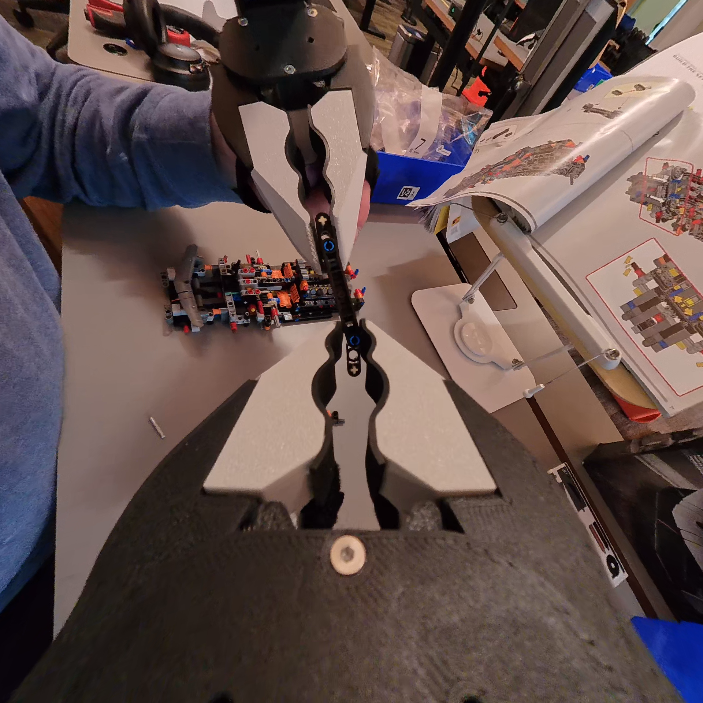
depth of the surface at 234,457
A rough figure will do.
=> around 7cm
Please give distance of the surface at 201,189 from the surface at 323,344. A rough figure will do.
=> around 29cm
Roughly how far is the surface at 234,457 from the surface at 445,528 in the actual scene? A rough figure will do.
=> around 5cm
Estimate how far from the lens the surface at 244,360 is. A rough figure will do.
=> around 35cm
